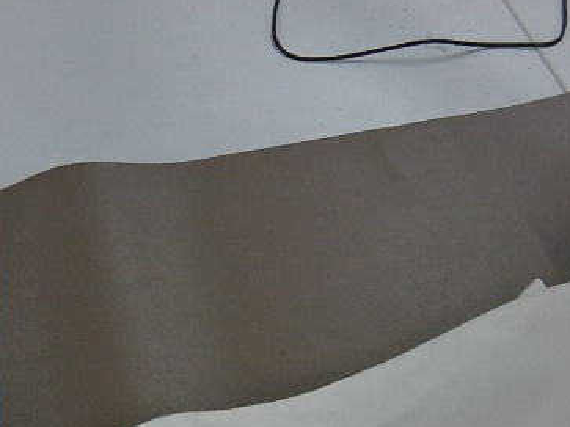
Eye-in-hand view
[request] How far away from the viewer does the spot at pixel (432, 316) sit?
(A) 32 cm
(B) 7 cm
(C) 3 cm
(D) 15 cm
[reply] A
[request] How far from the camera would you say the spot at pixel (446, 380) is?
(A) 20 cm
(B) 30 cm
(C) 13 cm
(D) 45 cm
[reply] B
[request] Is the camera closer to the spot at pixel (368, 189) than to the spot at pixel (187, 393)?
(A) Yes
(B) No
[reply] B
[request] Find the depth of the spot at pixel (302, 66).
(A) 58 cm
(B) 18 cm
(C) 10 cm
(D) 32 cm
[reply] A
